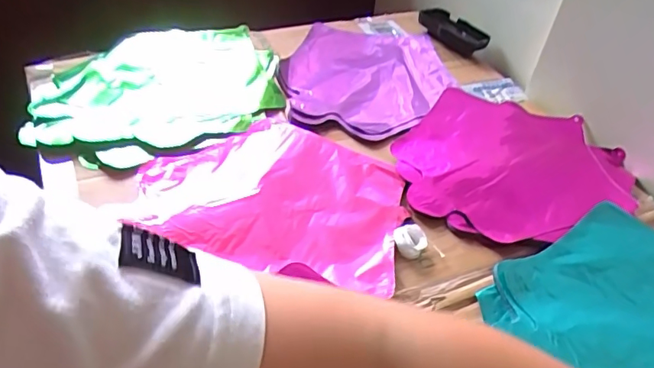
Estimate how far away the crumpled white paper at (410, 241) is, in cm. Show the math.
Opposite edges: (404, 224), (417, 258)
Physical size: about 3.1 cm
Apparent size = sqrt((417 - 404)^2 + (258 - 224)^2) = 36 px
Focal length: about 510 px
Distance from the camera = focal length * physical size / apparent size = 510 * 3.1 / 36 = 43.9 cm
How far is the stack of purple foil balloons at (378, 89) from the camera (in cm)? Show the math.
Opposite edges: (279, 63), (457, 83)
Physical size: about 22.4 cm
Apparent size = sqrt((457 - 279)^2 + (83 - 63)^2) = 179 px
Distance from the camera = focal length * physical size / apparent size = 510 * 22.4 / 179 = 63.8 cm
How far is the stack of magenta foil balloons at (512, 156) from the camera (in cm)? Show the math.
Opposite edges: (390, 146), (636, 203)
Physical size: about 26.9 cm
Apparent size = sqrt((636 - 390)^2 + (203 - 146)^2) = 253 px
Distance from the camera = focal length * physical size / apparent size = 510 * 26.9 / 253 = 54.2 cm
